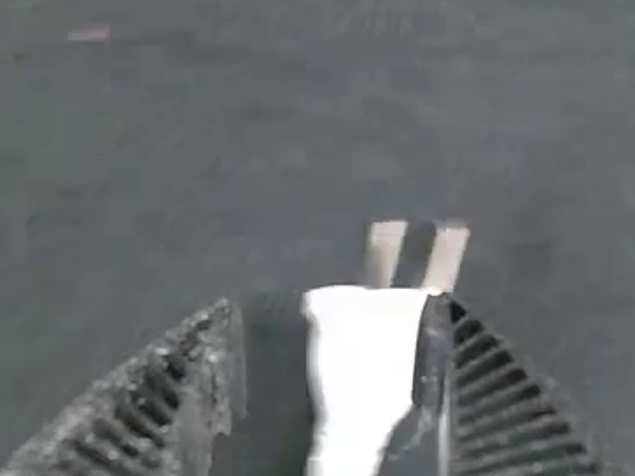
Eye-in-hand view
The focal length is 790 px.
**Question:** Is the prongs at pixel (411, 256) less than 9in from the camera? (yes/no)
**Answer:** Yes.

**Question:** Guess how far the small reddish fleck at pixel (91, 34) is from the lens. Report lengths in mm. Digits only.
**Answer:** 124

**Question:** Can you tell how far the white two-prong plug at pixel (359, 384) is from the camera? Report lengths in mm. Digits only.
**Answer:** 141

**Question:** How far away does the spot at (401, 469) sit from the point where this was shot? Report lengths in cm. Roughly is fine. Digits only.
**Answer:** 15

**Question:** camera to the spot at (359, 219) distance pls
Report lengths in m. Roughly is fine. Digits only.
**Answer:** 0.14

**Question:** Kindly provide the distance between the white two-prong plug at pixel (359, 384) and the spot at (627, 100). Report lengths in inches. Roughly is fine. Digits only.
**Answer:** 3

